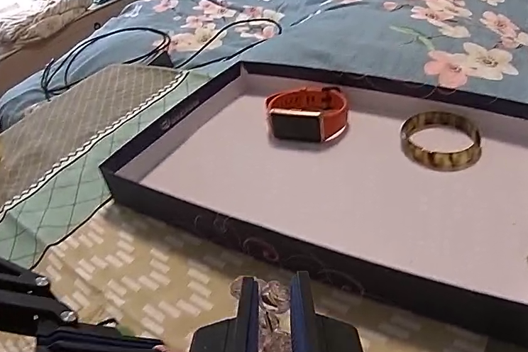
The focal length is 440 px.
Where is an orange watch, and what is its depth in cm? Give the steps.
Location: (305, 116)
Edges: (267, 116), (347, 114)
Span in the image = √((347 - 267)² + (116 - 114)²) = 80 px
Real span ≈ 6.2 cm
Distance = focal length × real span / span in the image = 440 × 6.2 / 80 = 34.1 cm
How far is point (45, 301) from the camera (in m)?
0.18
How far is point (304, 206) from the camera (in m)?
0.28
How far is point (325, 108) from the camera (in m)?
0.37
